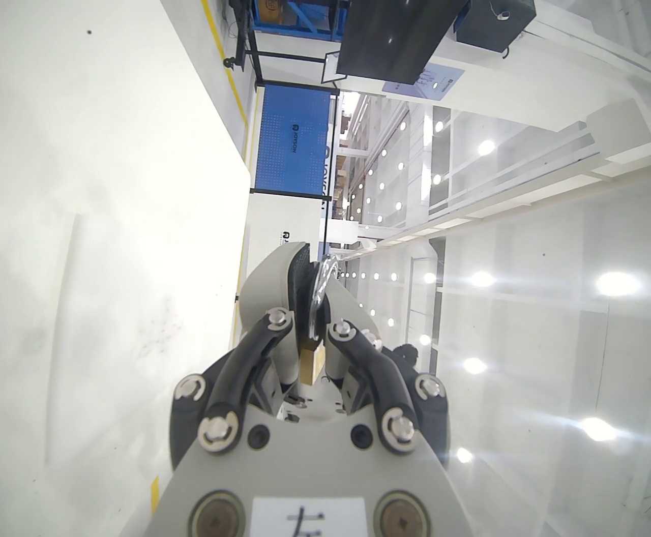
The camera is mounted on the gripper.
Prompt: Is it pixel (359, 260) or pixel (348, 43) that's closer to the camera?
Response: Pixel (348, 43).

Prompt: Depth check: is pixel (157, 385) in front of pixel (209, 84) from the camera's point of view?
Response: Yep.

Prompt: Could you estimate how far pixel (366, 20) is from the camera (meters)?
Response: Approximately 1.76m.

